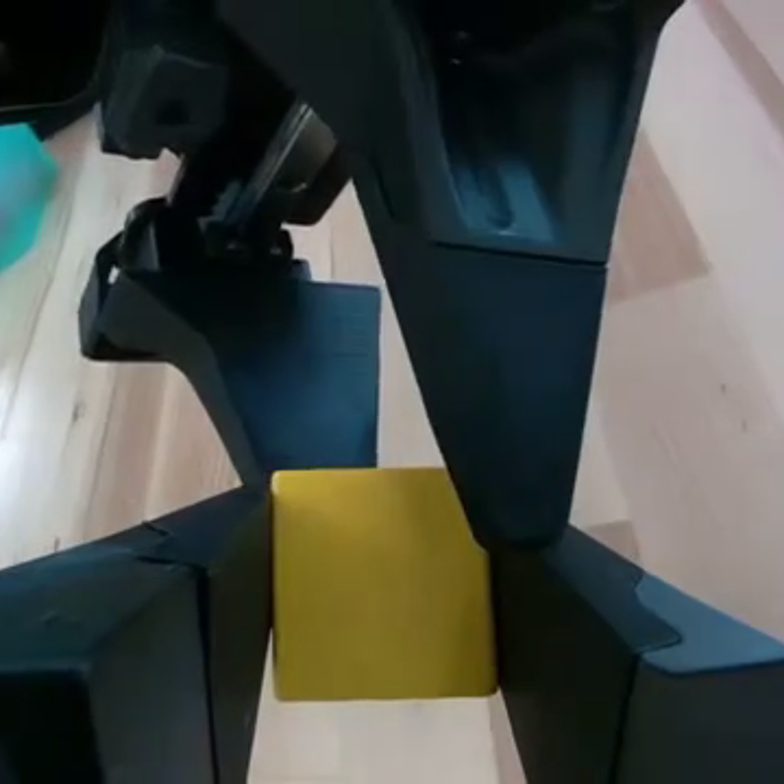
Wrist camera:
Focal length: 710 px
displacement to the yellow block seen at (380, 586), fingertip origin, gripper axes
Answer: 0.0 cm to the right, 0.1 cm down, 1.5 cm back
